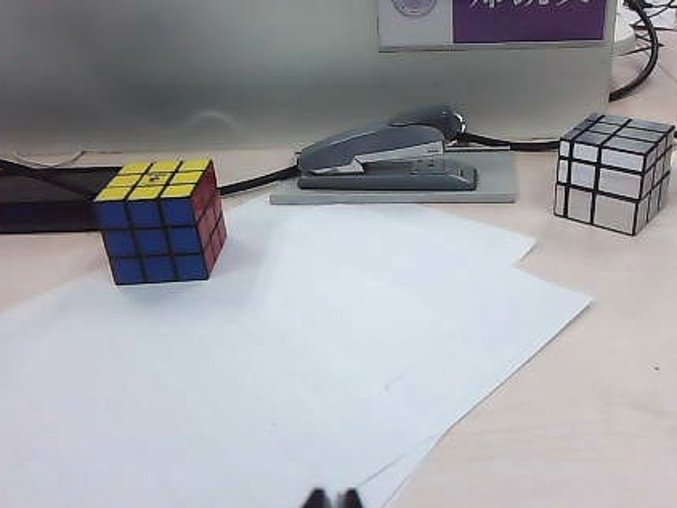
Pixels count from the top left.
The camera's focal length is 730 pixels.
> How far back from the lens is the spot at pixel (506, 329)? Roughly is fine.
38 centimetres
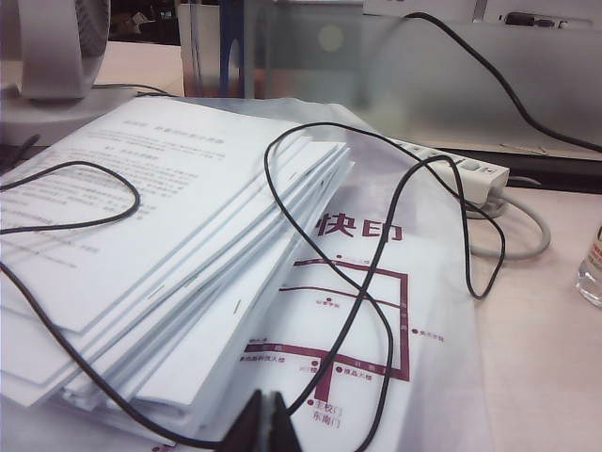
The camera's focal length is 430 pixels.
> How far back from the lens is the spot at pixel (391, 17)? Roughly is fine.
57 centimetres
